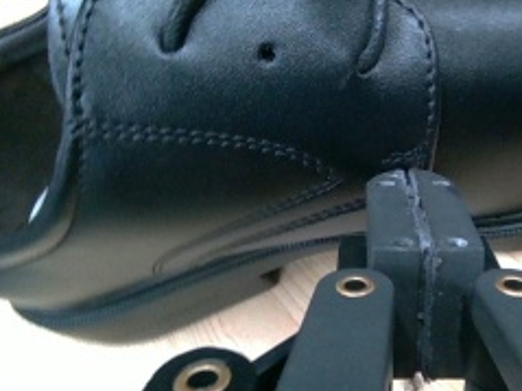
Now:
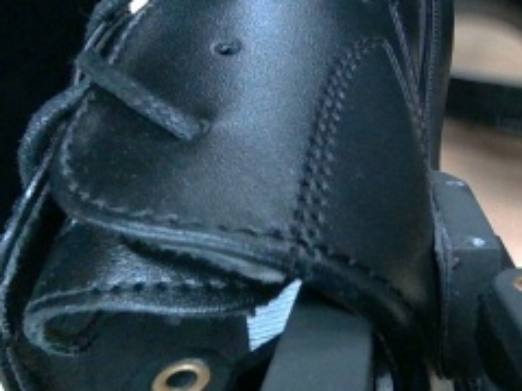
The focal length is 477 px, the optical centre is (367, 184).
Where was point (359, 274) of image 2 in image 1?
moved
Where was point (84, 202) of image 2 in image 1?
moved
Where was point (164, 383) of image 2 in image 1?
on the gripper
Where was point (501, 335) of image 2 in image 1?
on the gripper
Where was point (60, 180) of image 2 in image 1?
moved
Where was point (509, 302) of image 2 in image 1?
on the gripper
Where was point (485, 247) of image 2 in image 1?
on the gripper
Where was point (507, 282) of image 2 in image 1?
on the gripper
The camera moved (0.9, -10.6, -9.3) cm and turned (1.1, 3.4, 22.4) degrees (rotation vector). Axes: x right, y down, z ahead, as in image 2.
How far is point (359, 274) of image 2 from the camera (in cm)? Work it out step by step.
In image 1: it moved, so can't triangulate
Depth by eye ≈ 6.8 cm
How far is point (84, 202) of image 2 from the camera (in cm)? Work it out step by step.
In image 1: it moved, so can't triangulate
Depth by eye ≈ 6.8 cm
